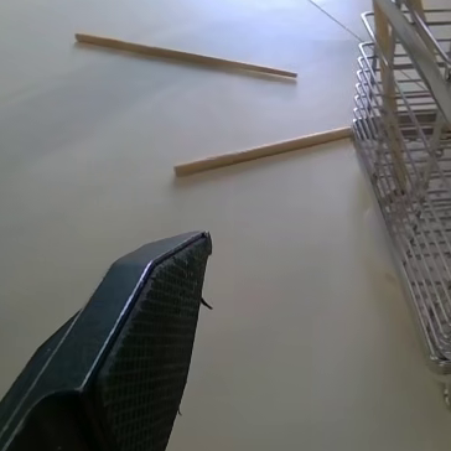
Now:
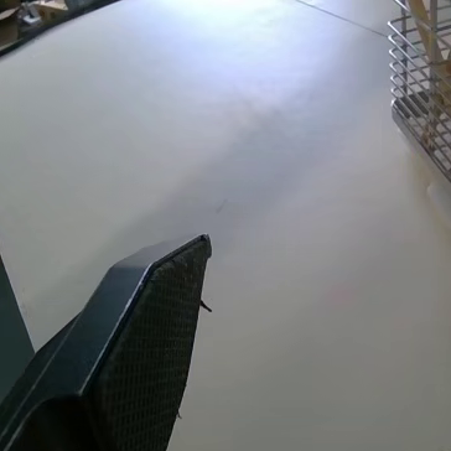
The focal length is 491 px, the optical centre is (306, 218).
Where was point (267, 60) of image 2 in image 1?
[255, 49]
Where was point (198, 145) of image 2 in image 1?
[164, 121]
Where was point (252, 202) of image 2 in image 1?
[197, 189]
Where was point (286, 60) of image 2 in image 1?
[274, 53]
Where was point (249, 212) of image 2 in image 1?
[192, 199]
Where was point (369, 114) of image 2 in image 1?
[335, 127]
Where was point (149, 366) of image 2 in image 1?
on the gripper
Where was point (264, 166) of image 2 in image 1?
[220, 156]
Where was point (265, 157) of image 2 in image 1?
[224, 148]
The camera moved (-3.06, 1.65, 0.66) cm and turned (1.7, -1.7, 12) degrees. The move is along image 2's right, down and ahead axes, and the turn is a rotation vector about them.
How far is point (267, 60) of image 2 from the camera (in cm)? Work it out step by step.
Same point in image 1: (255, 49)
Lens distortion: small
Corrected for the turn = (255, 49) rotated by (-1.7, 1.7, -12) degrees = (238, 78)
Disparity in x = 238 - 267 = -29 px
Pixels from centre = 238 - 306 = -68 px
Depth = (focal length × move right - pixels from centre × move ahead) / disparity = (491 × (-3.06) - (-68) × 0.66) / (-29) = (-1502.46 - (-44.88)) / (-29) = -1457.58 / (-29) = 50.3 cm
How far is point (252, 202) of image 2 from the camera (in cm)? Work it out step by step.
Same point in image 1: (197, 189)
Lens distortion: small
Corrected for the turn = (197, 189) rotated by (-1.7, 1.7, -12) degrees = (210, 225)
Disparity in x = 210 - 252 = -42 px
Pixels from centre = 210 - 306 = -96 px
Depth = (focal length × move right - pixels from centre × move ahead) / disparity = (491 × (-3.06) - (-96) × 0.66) / (-42) = (-1502.46 - (-63.36)) / (-42) = -1439.1 / (-42) = 34.3 cm
